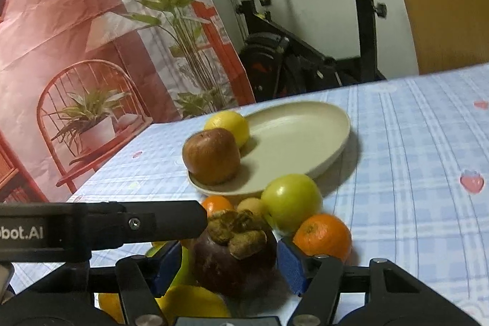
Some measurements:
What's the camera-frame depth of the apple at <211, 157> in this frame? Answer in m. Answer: It's roughly 0.269 m from the lens.
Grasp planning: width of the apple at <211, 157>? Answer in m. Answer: 0.059 m, roughly.
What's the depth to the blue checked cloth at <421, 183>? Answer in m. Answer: 0.176 m or so.
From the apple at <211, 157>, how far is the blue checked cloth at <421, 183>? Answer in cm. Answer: Estimated: 19.9 cm.
